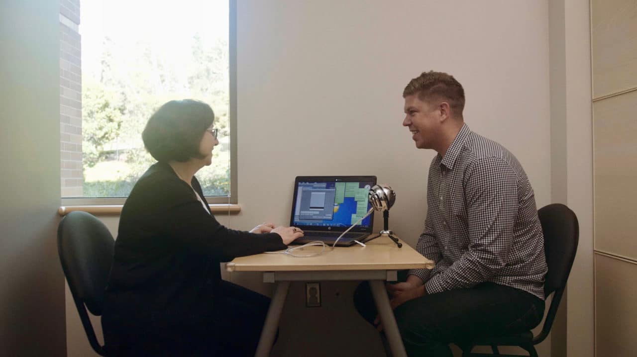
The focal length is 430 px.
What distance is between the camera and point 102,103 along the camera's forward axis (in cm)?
246

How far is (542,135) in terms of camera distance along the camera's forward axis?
2.29 m

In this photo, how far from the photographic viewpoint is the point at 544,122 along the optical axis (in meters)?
2.29

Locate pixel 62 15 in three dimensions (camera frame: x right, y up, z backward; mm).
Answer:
(-1429, 911, -2412)

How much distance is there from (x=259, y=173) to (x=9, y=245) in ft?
3.74

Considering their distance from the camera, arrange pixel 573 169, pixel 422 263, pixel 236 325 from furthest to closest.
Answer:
1. pixel 573 169
2. pixel 236 325
3. pixel 422 263

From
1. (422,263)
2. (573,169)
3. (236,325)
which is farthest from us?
(573,169)

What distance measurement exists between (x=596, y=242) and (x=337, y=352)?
140 centimetres

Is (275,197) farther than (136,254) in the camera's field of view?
Yes

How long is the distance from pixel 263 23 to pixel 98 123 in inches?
43.2

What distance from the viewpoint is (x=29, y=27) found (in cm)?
199

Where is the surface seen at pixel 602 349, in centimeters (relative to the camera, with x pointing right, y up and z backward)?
(132, -80, -201)

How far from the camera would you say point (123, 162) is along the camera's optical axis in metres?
2.46

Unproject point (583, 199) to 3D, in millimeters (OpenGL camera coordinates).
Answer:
(1286, -100, -2090)

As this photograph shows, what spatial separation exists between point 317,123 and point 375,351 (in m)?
1.27

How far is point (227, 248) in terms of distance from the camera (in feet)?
5.06

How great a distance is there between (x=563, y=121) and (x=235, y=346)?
188 centimetres

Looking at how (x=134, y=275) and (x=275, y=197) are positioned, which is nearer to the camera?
(x=134, y=275)

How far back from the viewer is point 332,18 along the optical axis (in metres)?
2.31

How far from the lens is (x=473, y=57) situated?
2.30m

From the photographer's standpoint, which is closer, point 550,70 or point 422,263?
point 422,263

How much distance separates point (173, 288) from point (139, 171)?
1187 millimetres

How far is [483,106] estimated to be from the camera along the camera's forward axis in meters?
2.29
